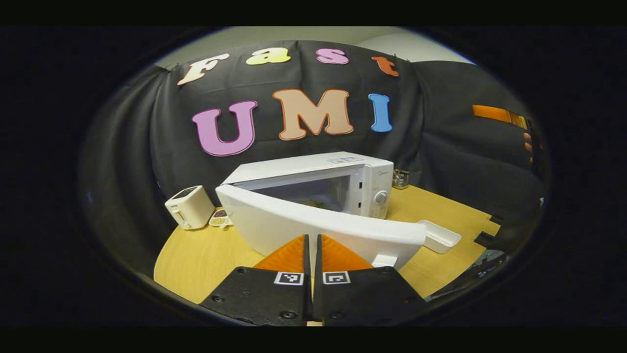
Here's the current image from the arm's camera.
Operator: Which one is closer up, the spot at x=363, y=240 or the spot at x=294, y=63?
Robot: spot at x=363, y=240
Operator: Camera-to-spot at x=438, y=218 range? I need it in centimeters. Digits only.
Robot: 39.6
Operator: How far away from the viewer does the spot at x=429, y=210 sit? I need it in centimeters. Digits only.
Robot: 45.8
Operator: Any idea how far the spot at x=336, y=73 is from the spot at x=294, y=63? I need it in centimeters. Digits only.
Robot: 20.8
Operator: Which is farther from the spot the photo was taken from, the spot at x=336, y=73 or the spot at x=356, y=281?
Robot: spot at x=336, y=73
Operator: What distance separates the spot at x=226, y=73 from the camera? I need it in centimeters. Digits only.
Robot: 44.6
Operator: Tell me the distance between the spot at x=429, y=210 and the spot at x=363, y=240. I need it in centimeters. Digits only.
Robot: 51.1
